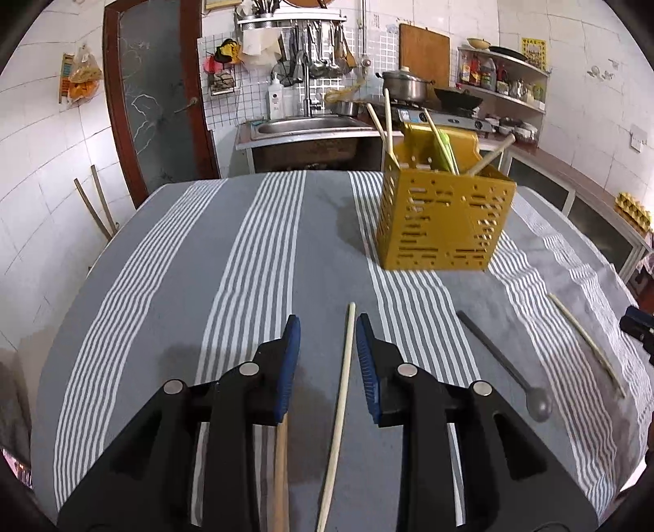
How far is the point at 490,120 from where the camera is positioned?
1429 millimetres

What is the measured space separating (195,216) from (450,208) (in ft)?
1.284

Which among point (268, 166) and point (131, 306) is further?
point (268, 166)

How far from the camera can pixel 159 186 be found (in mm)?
1330

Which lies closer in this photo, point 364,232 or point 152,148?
point 364,232

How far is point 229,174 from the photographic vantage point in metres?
1.427

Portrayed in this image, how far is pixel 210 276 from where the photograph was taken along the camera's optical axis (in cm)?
28.8

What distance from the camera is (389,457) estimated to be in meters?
0.143

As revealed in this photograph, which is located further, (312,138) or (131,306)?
(312,138)

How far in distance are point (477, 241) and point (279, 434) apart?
0.963ft

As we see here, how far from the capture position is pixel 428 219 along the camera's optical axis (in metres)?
0.257

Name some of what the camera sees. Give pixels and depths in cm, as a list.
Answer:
- dark spoon (501,364): 19.2 cm
- bench (262,254): 32.1 cm
- yellow slotted holder (444,221): 25.6 cm
- pale chopstick (341,409): 17.6 cm

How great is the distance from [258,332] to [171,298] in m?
0.123

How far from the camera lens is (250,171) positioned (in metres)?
0.924

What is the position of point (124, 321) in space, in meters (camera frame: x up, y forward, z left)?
(-0.073, 0.224, 0.242)

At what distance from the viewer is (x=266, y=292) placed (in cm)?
27.0

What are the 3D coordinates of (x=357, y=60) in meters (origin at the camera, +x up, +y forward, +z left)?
(1.179, 1.136, -0.184)

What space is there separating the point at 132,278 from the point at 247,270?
0.178m
